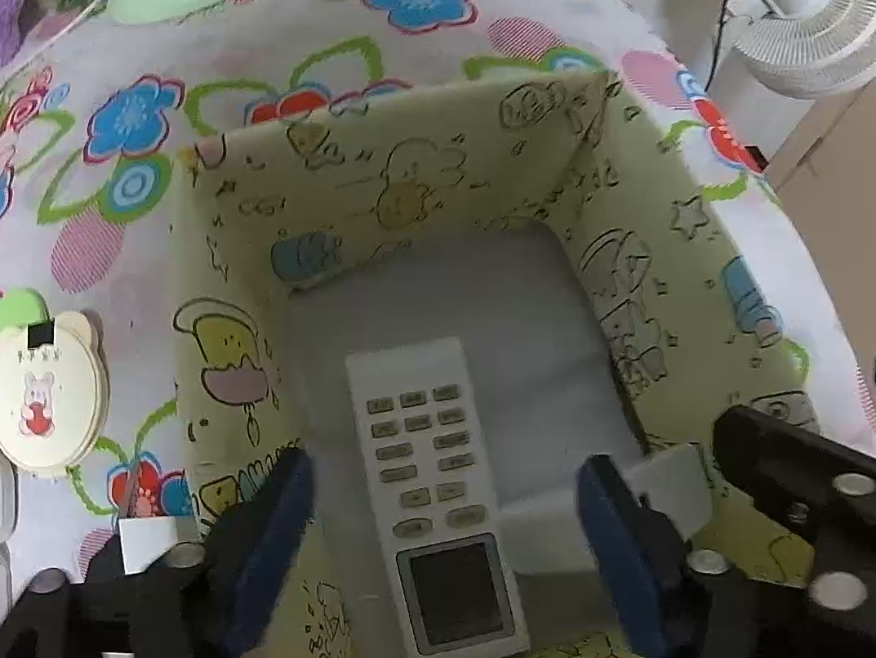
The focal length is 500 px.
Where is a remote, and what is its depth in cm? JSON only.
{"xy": [415, 414], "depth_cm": 17.6}
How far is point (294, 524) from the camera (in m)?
0.10
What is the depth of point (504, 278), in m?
0.22
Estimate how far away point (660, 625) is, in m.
0.07
